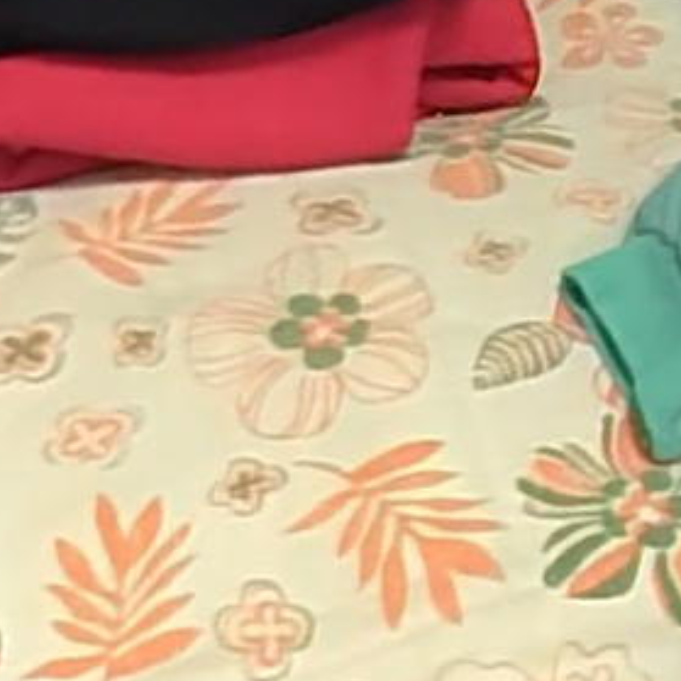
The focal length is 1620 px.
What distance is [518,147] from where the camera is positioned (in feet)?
2.155

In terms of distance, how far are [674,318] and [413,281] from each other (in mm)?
99

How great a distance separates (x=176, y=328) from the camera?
0.594m

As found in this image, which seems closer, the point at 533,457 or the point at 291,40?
the point at 533,457

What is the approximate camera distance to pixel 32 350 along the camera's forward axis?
592 millimetres

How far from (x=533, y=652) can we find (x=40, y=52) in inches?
12.01

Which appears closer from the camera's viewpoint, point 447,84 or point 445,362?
point 445,362

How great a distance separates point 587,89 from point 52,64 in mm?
223

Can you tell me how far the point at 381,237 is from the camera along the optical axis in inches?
24.35

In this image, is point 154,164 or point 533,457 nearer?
point 533,457

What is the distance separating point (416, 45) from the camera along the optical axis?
64.6 cm

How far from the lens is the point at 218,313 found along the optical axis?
59.8cm

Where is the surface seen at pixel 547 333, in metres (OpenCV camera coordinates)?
(0.076, -0.002, 0.591)

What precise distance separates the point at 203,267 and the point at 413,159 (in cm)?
9.9

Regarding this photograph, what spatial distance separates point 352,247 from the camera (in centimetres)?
61.4

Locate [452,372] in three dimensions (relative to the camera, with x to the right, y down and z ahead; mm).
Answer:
(40, 11, 580)

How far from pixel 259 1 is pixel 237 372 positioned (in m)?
0.158

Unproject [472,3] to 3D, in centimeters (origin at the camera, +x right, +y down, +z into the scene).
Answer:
(5.4, -13.9, 65.7)

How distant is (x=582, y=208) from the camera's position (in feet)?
2.057

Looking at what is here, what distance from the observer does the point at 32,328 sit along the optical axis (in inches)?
23.50
